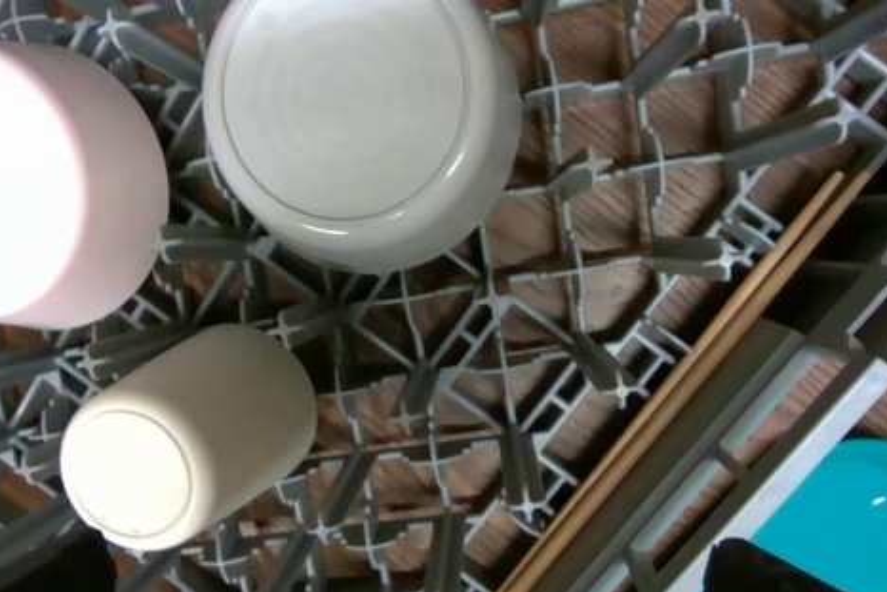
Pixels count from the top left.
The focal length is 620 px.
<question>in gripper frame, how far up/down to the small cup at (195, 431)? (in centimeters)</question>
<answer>Down: 4.2cm</answer>
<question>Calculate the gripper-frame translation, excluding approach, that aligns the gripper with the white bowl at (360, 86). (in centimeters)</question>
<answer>Left: 1.6cm, up: 5.9cm</answer>
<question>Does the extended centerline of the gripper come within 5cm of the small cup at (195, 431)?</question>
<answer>No</answer>
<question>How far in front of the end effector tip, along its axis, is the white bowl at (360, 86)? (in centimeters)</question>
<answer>Approximately 14.4cm</answer>
